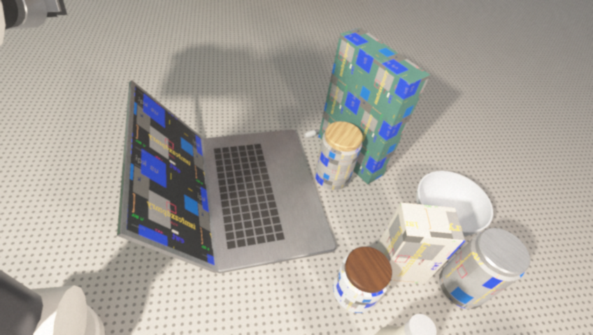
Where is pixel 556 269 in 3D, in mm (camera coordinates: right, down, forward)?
(534, 210, 721)

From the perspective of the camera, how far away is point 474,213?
0.766 metres

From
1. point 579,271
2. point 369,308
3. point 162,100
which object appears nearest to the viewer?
point 369,308

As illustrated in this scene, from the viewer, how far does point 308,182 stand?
787 millimetres

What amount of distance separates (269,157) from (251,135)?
0.278 ft

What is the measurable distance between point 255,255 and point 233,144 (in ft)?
0.967

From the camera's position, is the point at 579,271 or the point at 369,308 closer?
the point at 369,308

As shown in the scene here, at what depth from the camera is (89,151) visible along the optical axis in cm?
79.4

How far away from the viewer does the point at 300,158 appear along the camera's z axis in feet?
2.730

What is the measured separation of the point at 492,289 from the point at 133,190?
0.591m

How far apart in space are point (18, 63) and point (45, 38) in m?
0.139

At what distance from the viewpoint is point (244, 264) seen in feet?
2.121

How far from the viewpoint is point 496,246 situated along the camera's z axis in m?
0.561

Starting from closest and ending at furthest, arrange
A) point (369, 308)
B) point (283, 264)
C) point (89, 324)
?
point (89, 324), point (369, 308), point (283, 264)

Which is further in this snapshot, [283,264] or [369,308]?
[283,264]

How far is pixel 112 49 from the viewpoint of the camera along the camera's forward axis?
1.054 metres

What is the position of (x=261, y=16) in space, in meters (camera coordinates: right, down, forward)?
(-0.129, -0.552, 1.282)

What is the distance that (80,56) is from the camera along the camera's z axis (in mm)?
1018

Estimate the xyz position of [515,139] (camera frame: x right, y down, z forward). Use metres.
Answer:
(0.609, -0.077, 0.977)

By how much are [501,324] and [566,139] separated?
2.139 ft

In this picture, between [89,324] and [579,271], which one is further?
[579,271]

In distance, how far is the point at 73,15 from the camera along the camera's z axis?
115.7 cm

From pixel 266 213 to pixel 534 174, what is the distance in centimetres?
69.3
